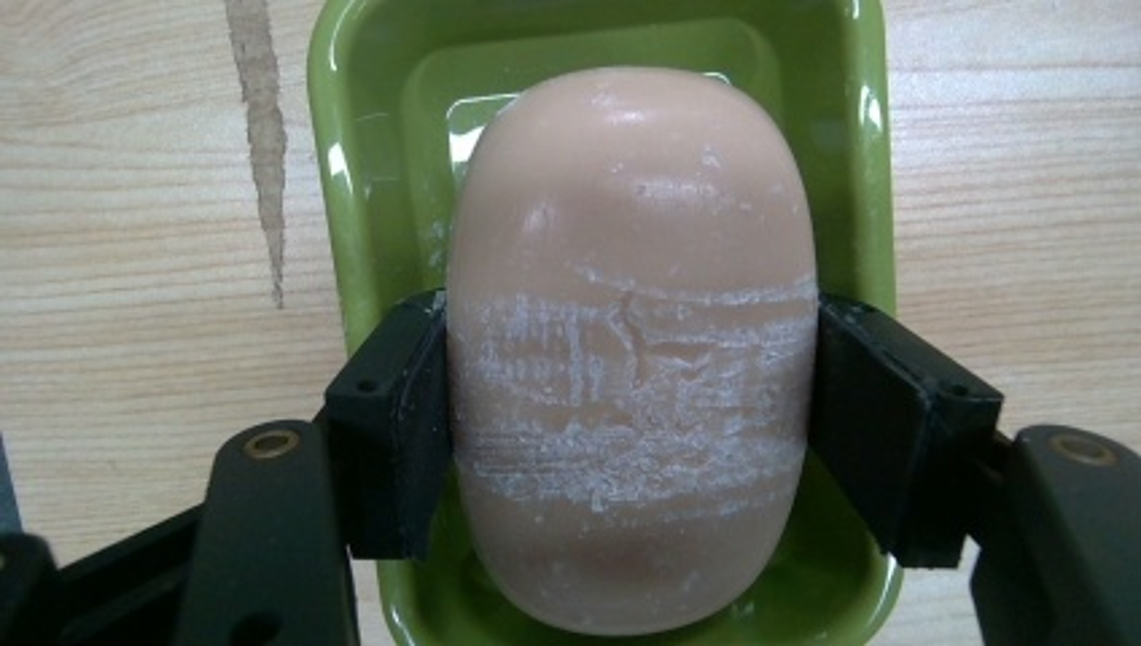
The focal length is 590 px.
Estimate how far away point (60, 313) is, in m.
0.133
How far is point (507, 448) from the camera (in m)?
0.075
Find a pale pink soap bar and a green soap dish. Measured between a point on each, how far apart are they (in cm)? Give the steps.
Pale pink soap bar: at (631, 270), depth ≈ 6.8 cm
Green soap dish: at (421, 63), depth ≈ 10.8 cm
Offset across the image ≈ 5.5 cm
Depth offset = 10.8 − 6.8 = 4.0 cm
Total distance = √(offset across the image² + depth offset²) = √(5.5² + 4.0²) = 6.8 cm
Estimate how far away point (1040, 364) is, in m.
0.133
